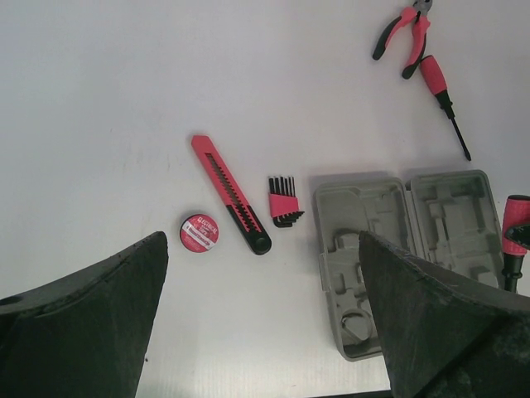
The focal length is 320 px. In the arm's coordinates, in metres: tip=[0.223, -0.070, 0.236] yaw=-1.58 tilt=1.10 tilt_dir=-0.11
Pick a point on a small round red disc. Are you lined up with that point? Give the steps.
Small round red disc: pixel (199, 231)
Going straight down, the gripper lands at: (227, 257)
Gap right in the image ≈ -0.032 m
Gap up in the image ≈ 0.028 m
Image right, in the arm's axes = (cos(yaw), sin(yaw)) = (cos(-1.58), sin(-1.58)) = (-0.009, -1.000)
Image up, in the arm's axes = (-sin(yaw), cos(yaw)) = (1.000, -0.009)
Move = gap right × image right + gap up × image up = -0.032 × (-0.009, -1.000) + 0.028 × (1.000, -0.009) = (0.028, 0.032) m
Goal = tip + move = (0.223, -0.070) + (0.028, 0.032) = (0.251, -0.038) m
Length of the move = √(0.028² + 0.032²) = 0.043 m
Lined up (within 0.02 m)? 0.043 ≥ 0.02, so no
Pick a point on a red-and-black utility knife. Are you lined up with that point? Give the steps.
Red-and-black utility knife: pixel (238, 206)
Going straight down, the gripper lands at: (227, 257)
Gap right in the image ≈ 0.010 m
Gap up in the image ≈ 0.057 m
Image right, in the arm's axes = (cos(yaw), sin(yaw)) = (cos(-1.58), sin(-1.58)) = (-0.009, -1.000)
Image up, in the arm's axes = (-sin(yaw), cos(yaw)) = (1.000, -0.009)
Move = gap right × image right + gap up × image up = 0.010 × (-0.009, -1.000) + 0.057 × (1.000, -0.009) = (0.057, -0.011) m
Goal = tip + move = (0.223, -0.070) + (0.057, -0.011) = (0.280, -0.081) m
Length of the move = √(0.057² + (-0.011)²) = 0.058 m
Lined up (within 0.02 m)? 0.058 ≥ 0.02, so no
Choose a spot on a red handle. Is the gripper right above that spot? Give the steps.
Red handle: pixel (517, 203)
Going straight down, the gripper lands at: (227, 257)
Gap right in the image ≈ 0.256 m
Gap up in the image ≈ 0.043 m
Image right, in the arm's axes = (cos(yaw), sin(yaw)) = (cos(-1.58), sin(-1.58)) = (-0.009, -1.000)
Image up, in the arm's axes = (-sin(yaw), cos(yaw)) = (1.000, -0.009)
Move = gap right × image right + gap up × image up = 0.256 × (-0.009, -1.000) + 0.043 × (1.000, -0.009) = (0.041, -0.256) m
Goal = tip + move = (0.223, -0.070) + (0.041, -0.256) = (0.264, -0.326) m
Length of the move = √(0.041² + (-0.256)²) = 0.259 m
Lined up (within 0.02 m)? 0.259 ≥ 0.02, so no
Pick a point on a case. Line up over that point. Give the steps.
Case: pixel (442, 219)
Going straight down, the gripper lands at: (227, 257)
Gap right in the image ≈ 0.278 m
Gap up in the image ≈ 0.049 m
Image right, in the arm's axes = (cos(yaw), sin(yaw)) = (cos(-1.58), sin(-1.58)) = (-0.009, -1.000)
Image up, in the arm's axes = (-sin(yaw), cos(yaw)) = (1.000, -0.009)
Move = gap right × image right + gap up × image up = 0.278 × (-0.009, -1.000) + 0.049 × (1.000, -0.009) = (0.046, -0.278) m
Goal = tip + move = (0.223, -0.070) + (0.046, -0.278) = (0.269, -0.348) m
Length of the move = √(0.046² + (-0.278)²) = 0.282 m
Already lined up (within 0.02 m)? 0.282 ≥ 0.02, so no
